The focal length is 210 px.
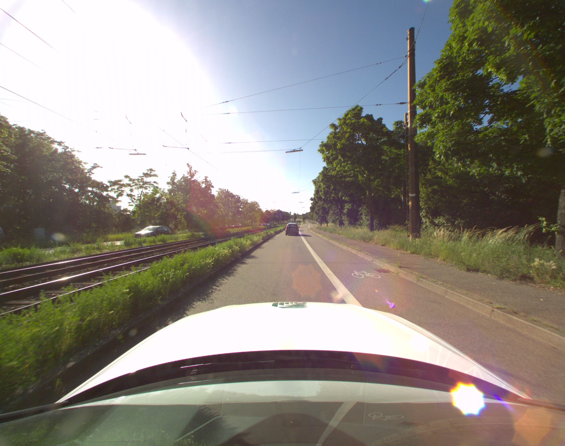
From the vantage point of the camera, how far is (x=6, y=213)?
19158 millimetres

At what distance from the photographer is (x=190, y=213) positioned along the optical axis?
35.8 metres

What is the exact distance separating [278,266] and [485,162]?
6.42 meters

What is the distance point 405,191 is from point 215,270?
10623 mm

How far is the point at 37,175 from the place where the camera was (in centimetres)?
2299

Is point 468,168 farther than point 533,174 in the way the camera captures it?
Yes

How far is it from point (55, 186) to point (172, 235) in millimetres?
18175

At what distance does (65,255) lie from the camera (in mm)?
9547

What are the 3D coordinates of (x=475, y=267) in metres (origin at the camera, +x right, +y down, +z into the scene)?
(5.25, 1.25, 5.86)

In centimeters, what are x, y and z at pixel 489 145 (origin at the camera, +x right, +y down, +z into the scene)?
(479, -178, 500)

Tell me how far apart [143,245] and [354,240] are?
1494 centimetres

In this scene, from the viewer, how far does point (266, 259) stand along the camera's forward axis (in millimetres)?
8852

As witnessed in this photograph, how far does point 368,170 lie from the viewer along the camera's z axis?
14.1 m

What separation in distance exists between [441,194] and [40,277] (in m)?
23.3

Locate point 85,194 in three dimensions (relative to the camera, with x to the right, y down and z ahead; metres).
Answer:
(-24.61, -3.28, 25.84)

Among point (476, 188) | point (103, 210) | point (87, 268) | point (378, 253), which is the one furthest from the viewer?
point (103, 210)

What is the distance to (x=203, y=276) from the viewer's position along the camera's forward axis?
5.57 meters

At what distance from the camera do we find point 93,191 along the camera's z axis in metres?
27.4

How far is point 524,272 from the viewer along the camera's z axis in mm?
4869

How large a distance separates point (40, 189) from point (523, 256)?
1487 inches

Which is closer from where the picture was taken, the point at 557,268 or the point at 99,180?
the point at 557,268

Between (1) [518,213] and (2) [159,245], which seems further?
(2) [159,245]

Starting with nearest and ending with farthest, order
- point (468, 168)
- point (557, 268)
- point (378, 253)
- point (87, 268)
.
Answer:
point (557, 268), point (468, 168), point (87, 268), point (378, 253)
